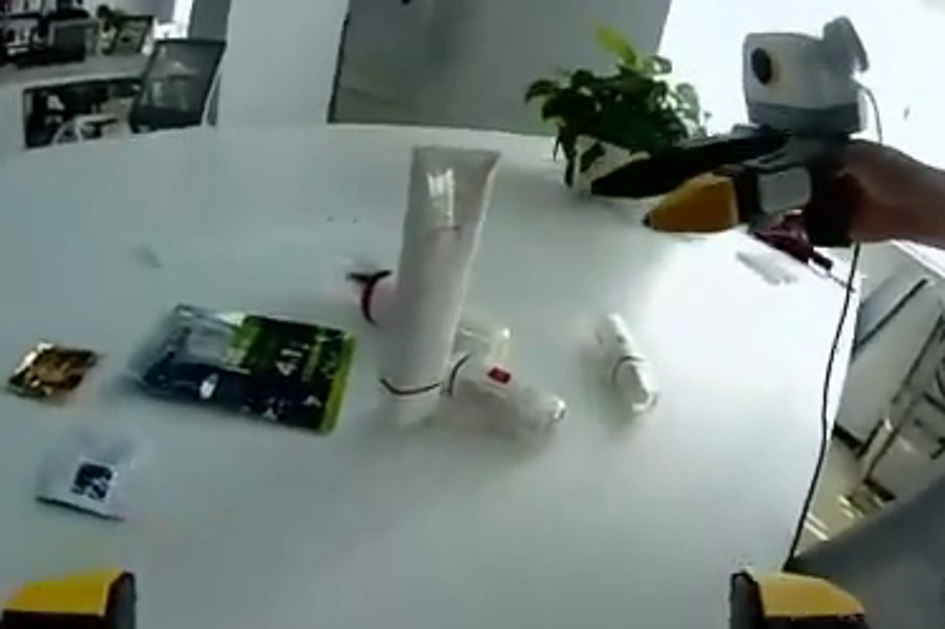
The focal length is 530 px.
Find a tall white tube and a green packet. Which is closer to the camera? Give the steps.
Tall white tube: pixel (448, 188), depth ≈ 27.5 cm
Green packet: pixel (274, 370), depth ≈ 37.4 cm
Depths: 27.5 < 37.4
Answer: tall white tube
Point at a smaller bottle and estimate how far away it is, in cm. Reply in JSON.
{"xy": [627, 370], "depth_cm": 44.5}
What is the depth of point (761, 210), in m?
0.24
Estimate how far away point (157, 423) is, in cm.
30.8
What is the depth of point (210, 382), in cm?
34.8
